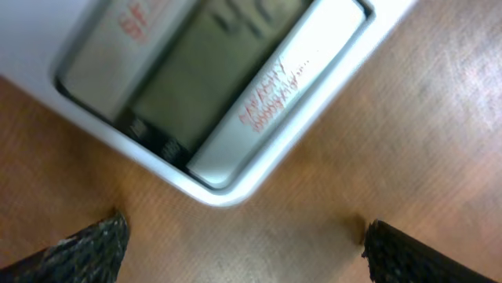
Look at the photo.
1. Where's the white digital kitchen scale at (198, 82) relative to the claw, left or right?
A: right B: left
B
2. Say the depth of the white digital kitchen scale at (198, 82).
A: 36 cm B: 12 cm C: 7 cm D: 21 cm
C
